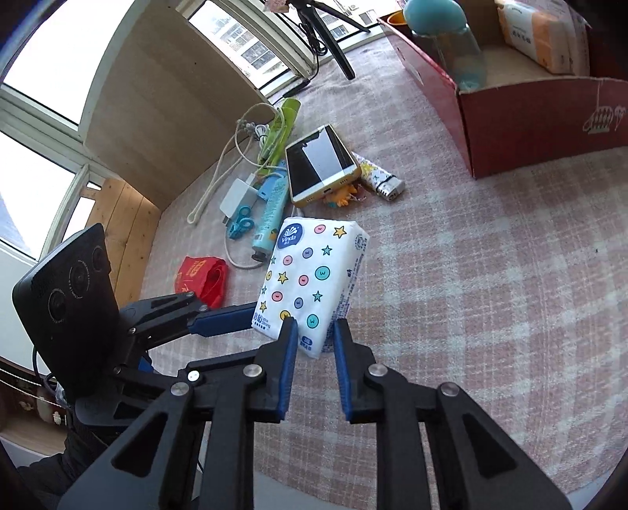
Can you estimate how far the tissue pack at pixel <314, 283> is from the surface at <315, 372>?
113 millimetres
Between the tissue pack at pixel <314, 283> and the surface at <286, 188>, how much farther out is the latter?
158 millimetres
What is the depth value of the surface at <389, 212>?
203 millimetres
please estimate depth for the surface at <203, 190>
498 millimetres
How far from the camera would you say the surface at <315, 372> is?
193 millimetres
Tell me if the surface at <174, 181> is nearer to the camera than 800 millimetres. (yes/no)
yes
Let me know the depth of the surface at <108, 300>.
136 millimetres
